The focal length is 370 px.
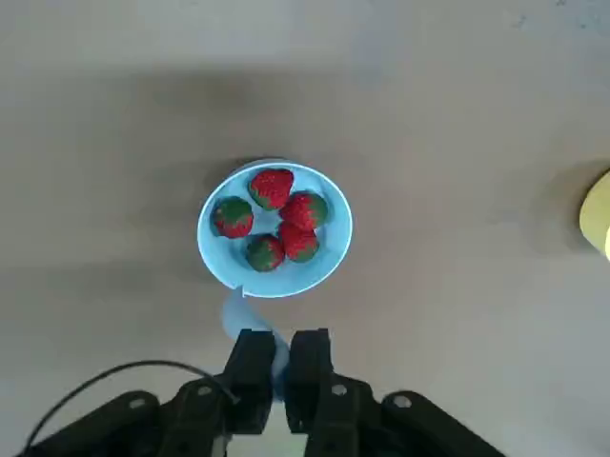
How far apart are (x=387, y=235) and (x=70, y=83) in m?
0.285

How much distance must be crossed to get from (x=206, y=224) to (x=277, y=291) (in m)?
0.083

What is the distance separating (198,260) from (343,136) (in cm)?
16.7

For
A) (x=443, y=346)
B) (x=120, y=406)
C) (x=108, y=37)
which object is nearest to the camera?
(x=120, y=406)

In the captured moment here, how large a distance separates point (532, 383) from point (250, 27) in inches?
23.39

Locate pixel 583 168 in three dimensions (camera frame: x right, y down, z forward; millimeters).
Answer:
(281, -65, 372)

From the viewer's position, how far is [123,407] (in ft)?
0.310

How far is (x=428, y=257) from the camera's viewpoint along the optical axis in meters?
0.385

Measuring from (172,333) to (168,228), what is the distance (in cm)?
11.8

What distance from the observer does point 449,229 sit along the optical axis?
0.373 metres

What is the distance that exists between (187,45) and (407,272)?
28.9 cm

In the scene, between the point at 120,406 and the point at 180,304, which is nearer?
the point at 120,406

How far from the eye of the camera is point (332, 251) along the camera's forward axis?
12.27 inches

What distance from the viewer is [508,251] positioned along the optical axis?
405 millimetres

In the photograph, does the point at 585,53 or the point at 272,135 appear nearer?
the point at 272,135

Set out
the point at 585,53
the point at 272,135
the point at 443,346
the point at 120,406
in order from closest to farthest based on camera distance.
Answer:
the point at 120,406, the point at 272,135, the point at 585,53, the point at 443,346

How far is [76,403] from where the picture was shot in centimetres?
38.5

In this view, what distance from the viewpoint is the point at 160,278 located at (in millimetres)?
333

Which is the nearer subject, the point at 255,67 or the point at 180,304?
the point at 255,67

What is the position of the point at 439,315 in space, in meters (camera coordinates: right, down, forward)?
(0.154, 0.098, 0.430)

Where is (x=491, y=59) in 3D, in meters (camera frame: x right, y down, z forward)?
(0.150, -0.142, 0.300)

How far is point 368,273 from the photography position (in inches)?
14.92

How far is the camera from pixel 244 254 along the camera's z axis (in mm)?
320
